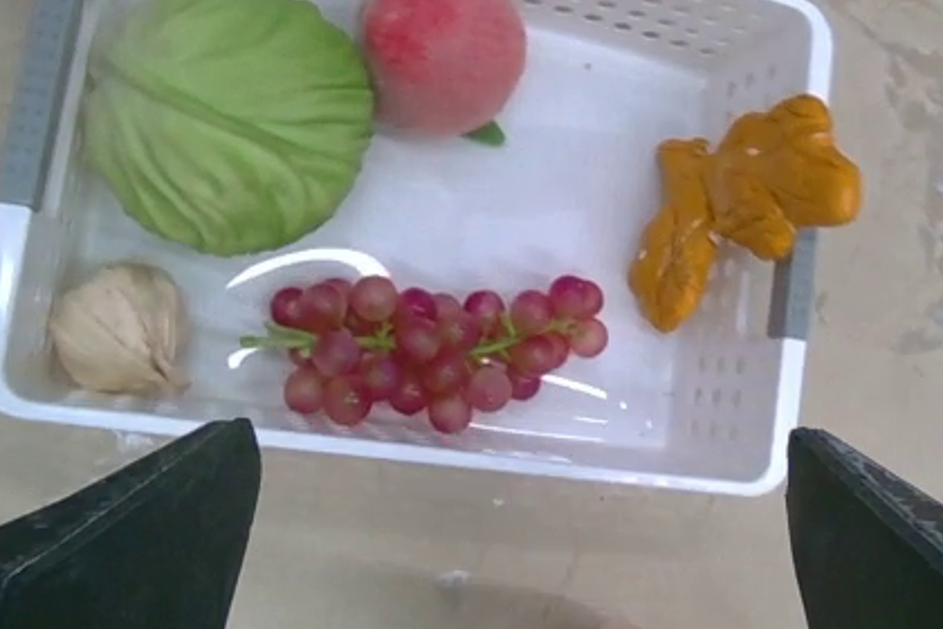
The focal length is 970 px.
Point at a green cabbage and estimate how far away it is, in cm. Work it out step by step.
Position in the image: (227, 111)
Edge pixels: (90, 72), (361, 162)
Span in the image = √((361 - 90)² + (162 - 72)²) = 286 px
True span ≈ 9.4 cm
Distance = focal length × true span / span in the image = 970 × 9.4 / 286 = 31.9 cm
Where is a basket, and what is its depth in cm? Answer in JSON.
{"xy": [670, 48], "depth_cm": 46.1}
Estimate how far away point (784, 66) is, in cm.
43.0
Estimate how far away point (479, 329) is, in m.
0.403
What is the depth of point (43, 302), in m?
0.329
